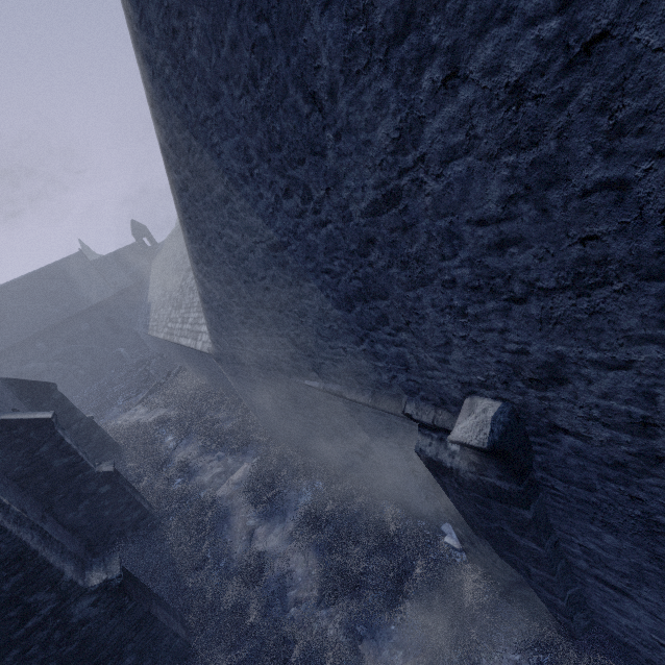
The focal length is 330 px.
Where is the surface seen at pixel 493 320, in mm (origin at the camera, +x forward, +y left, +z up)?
(2289, -1105, 83)

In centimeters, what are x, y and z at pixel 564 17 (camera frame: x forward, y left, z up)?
(125, -87, 118)

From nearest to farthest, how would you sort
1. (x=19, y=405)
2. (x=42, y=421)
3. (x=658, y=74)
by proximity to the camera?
(x=658, y=74)
(x=42, y=421)
(x=19, y=405)

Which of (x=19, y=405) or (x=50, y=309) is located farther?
(x=50, y=309)

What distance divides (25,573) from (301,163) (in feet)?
18.9

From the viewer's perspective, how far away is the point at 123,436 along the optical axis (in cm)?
1545

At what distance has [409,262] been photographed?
2.59m

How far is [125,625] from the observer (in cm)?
471

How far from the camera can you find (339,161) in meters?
2.55

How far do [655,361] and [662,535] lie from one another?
4.89 feet

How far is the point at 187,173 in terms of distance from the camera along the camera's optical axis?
4.42m

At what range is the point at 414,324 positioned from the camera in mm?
2975

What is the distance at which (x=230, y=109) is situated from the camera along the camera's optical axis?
3159 millimetres

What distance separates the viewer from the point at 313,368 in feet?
17.0

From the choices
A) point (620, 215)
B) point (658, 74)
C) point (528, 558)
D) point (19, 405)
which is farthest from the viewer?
point (19, 405)

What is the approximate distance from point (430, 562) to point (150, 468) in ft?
33.6

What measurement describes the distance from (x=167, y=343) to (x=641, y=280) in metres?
22.7

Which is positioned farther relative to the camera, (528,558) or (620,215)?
(528,558)

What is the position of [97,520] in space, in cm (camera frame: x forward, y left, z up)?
(804, 567, -453)

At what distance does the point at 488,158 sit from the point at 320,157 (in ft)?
4.62

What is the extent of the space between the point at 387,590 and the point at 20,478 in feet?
26.0

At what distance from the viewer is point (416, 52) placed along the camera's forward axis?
1.71m

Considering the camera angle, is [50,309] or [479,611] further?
[50,309]
